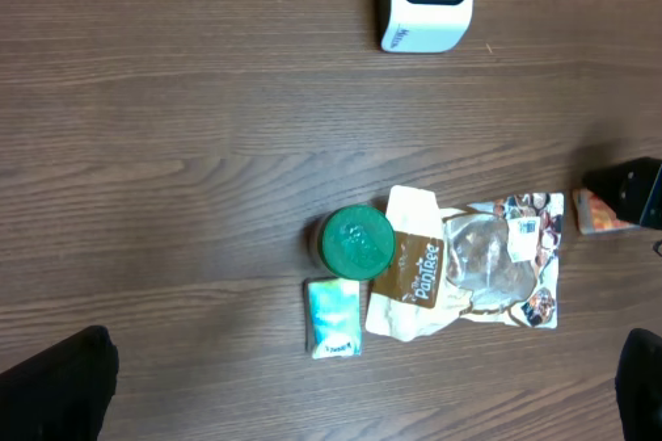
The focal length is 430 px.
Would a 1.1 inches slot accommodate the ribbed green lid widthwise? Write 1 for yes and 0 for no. 0
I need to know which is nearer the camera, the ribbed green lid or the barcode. ribbed green lid
